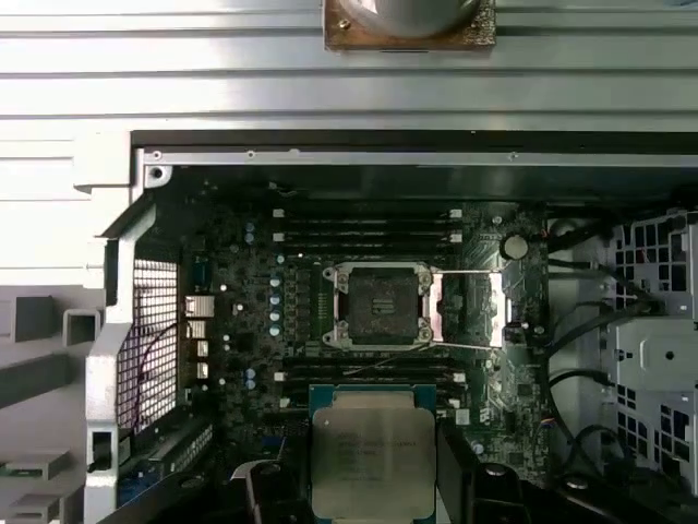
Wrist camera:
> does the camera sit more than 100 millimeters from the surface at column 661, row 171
yes
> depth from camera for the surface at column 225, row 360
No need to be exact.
~368 millimeters
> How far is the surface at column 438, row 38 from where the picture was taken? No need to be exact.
~394 millimeters
